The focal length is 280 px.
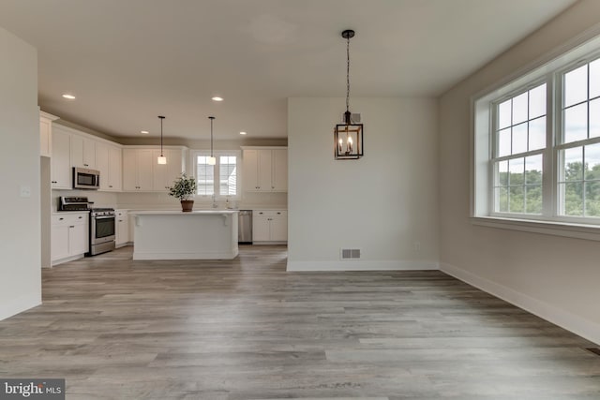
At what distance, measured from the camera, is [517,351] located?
200 centimetres

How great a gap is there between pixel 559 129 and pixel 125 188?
7935 millimetres

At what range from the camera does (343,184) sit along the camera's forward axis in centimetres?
435

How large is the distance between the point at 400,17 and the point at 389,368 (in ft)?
9.04

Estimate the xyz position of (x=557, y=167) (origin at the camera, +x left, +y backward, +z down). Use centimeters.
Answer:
(-232, -254, -30)

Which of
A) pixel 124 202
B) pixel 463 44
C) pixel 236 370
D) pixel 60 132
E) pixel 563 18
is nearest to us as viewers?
pixel 236 370

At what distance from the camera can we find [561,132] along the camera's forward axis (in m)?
2.52

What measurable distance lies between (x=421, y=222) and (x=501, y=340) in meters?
2.36

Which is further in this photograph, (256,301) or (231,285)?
(231,285)

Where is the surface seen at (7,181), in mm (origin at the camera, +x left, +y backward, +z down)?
(2745, -2650, -176)

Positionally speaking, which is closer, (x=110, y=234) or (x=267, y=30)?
(x=267, y=30)

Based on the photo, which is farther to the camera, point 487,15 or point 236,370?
point 487,15

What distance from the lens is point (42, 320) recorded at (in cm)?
252

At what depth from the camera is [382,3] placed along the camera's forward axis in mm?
2262

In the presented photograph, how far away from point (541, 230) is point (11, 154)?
5.01m

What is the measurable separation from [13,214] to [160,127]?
12.7ft

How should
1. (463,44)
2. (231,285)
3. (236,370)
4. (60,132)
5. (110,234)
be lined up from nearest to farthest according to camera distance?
(236,370)
(463,44)
(231,285)
(60,132)
(110,234)

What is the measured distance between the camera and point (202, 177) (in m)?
7.53

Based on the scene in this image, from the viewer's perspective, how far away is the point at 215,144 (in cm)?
750

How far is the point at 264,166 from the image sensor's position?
23.7 ft

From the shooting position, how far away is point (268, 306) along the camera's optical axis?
286cm

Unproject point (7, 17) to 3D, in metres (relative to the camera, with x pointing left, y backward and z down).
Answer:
(2.51, -2.43, -1.57)

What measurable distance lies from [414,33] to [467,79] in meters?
1.48
